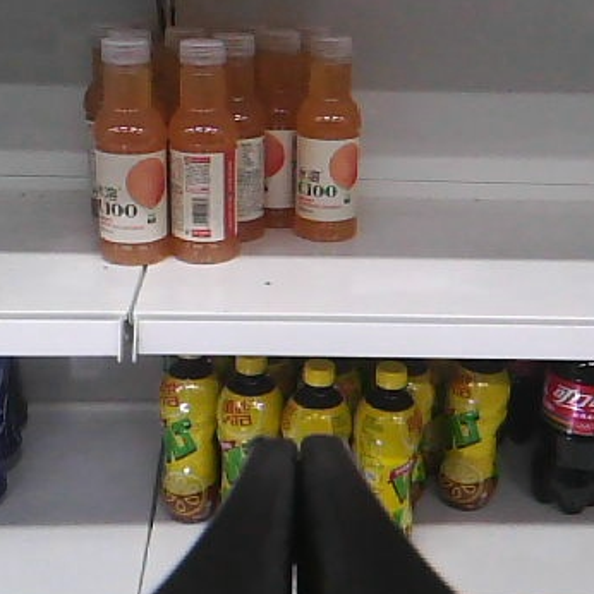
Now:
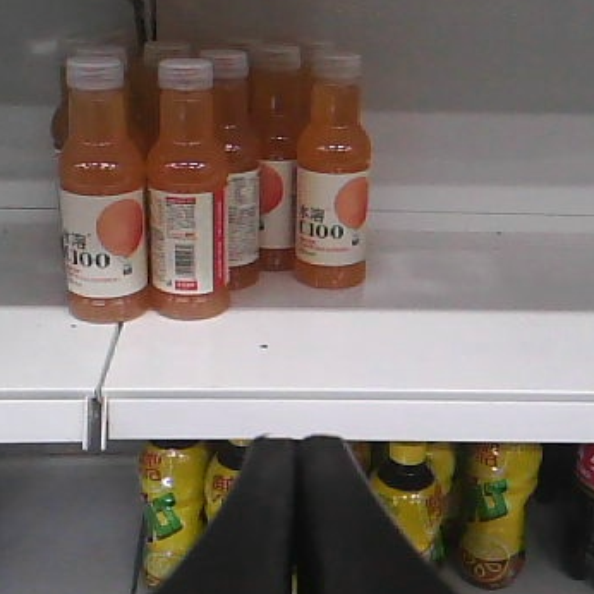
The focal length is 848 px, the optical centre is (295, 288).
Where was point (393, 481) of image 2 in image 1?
[379, 403]
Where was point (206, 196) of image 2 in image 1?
[219, 156]
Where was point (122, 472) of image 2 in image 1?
[142, 415]
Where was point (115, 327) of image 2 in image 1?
[141, 268]
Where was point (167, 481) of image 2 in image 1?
[184, 406]
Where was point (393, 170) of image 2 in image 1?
[382, 143]
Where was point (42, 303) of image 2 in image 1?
[77, 250]
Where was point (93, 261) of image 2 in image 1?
[123, 211]
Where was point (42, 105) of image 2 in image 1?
[74, 85]
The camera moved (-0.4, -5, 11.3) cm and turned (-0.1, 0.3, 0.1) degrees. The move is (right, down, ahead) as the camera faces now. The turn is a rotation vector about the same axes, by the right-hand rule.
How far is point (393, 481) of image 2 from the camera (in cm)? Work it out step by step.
Same point in image 1: (379, 403)
Lens distortion: small
With the camera's turn undone = (379, 403) rotated by (0.1, -0.3, -0.1) degrees = (375, 401)
Disparity in y = 401 - 481 = -80 px
Pixels from centre = 401 - 288 = 113 px
Depth = (focal length * move down - pixels from centre * move ahead) / disparity = (848 * (-5) - 113 * 11.3) / (-80) = (-4240 - 1276.9) / (-80) = -5516.9 / (-80) = 69.0 cm
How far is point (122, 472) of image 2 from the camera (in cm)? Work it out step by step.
Same point in image 1: (142, 415)
Lens distortion: small
With the camera's turn undone = (142, 415) rotated by (0.1, -0.3, -0.1) degrees = (138, 414)
Disparity in y = 414 - 472 = -58 px
Pixels from centre = 414 - 288 = 126 px
Depth = (focal length * move down - pixels from centre * move ahead) / disparity = (848 * (-5) - 126 * 11.3) / (-58) = (-4240 - 1423.8) / (-58) = -5663.8 / (-58) = 97.7 cm
